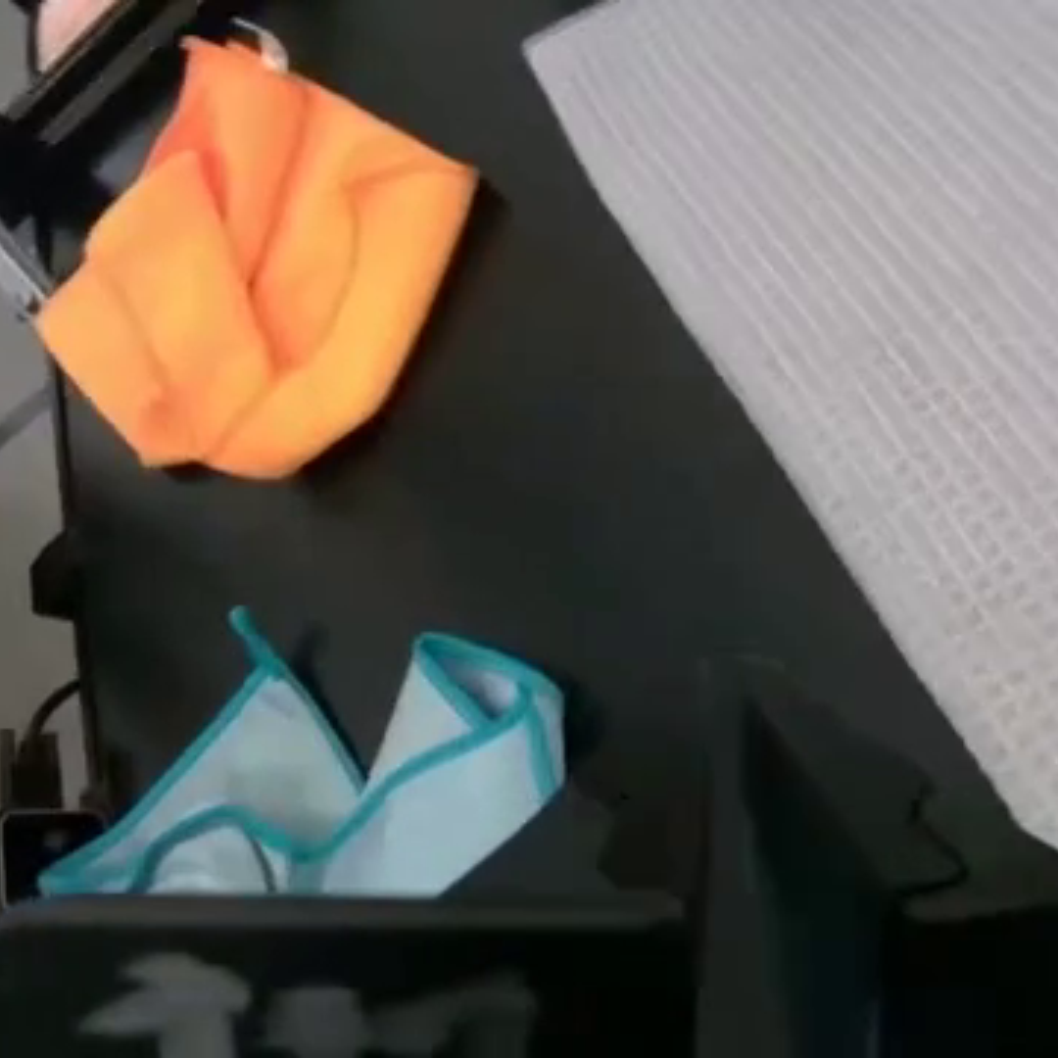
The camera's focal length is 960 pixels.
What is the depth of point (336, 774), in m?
0.344
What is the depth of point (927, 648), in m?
0.263
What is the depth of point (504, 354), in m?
0.367
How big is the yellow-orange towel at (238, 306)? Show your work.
Actual size ≈ 18.9 cm
Opposite edges: (154, 462), (349, 104)
Apparent size = √((349 − 154)² + (462 − 104)²) = 408 px
